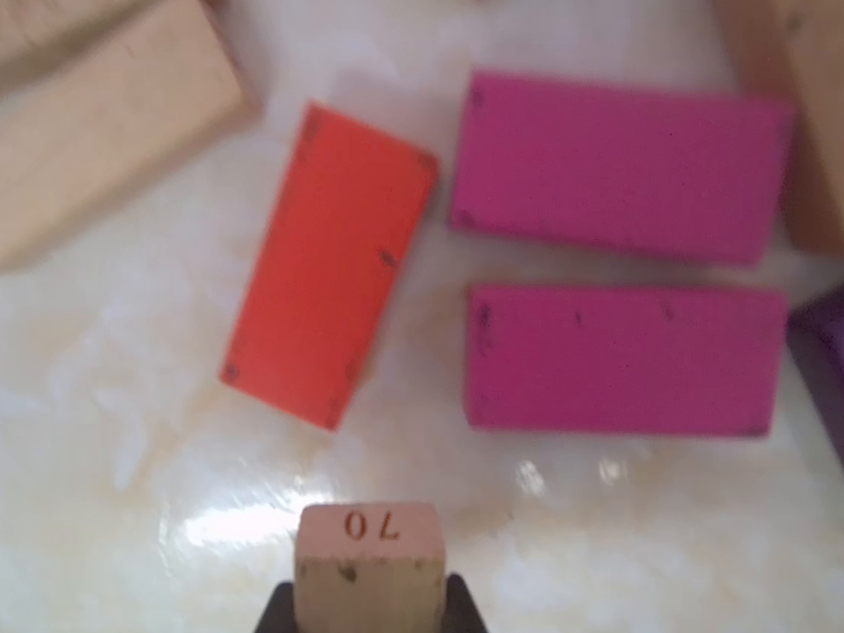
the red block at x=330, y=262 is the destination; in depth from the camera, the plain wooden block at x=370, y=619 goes farther
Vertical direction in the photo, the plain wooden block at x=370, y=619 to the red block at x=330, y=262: up.
